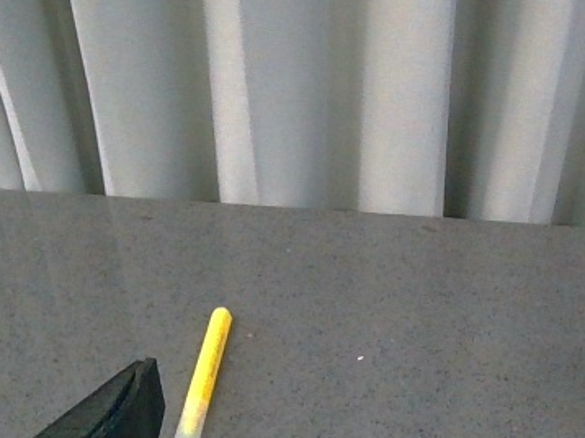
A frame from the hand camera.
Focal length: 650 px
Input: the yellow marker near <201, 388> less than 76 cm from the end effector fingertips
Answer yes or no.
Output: yes
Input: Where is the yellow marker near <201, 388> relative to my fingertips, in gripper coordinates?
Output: left 11.3 cm, down 22.7 cm, forward 25.3 cm
